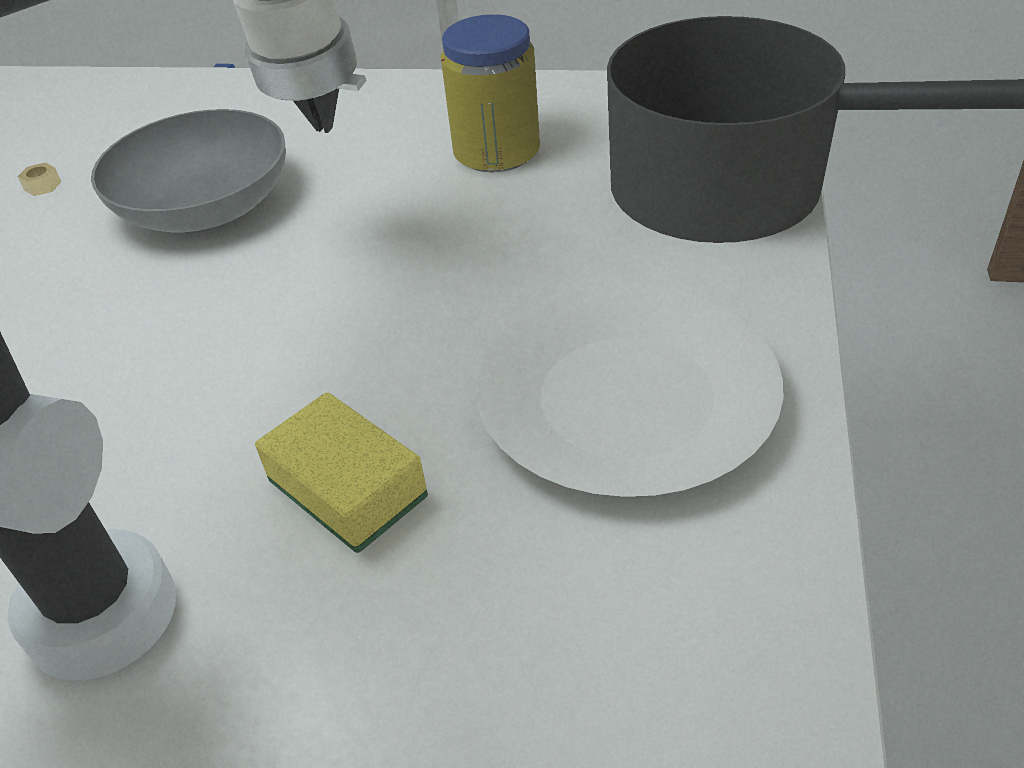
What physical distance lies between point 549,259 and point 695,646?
38.8 centimetres

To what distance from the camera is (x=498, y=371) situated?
0.717m

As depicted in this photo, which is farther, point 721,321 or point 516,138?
point 516,138

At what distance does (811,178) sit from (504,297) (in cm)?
28.2

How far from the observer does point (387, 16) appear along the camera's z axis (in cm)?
305.2

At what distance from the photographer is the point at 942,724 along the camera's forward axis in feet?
4.204

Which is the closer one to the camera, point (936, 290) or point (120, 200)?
point (120, 200)

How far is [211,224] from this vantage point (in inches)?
34.46

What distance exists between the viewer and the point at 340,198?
93.3 centimetres

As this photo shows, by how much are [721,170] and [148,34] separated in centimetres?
282.3

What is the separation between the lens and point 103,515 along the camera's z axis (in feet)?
2.187

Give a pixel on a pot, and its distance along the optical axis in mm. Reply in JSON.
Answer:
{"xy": [744, 159], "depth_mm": 777}

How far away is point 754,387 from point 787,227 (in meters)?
0.219

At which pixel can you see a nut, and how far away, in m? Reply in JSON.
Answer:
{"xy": [39, 179], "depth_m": 0.969}

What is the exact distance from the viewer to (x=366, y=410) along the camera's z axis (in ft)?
2.367

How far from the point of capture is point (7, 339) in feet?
2.672

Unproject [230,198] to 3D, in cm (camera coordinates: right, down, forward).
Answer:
(-25.0, -16.5, 85.7)

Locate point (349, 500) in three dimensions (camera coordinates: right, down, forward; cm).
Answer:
(-10.2, 7.3, 60.7)

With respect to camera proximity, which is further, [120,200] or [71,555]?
[120,200]
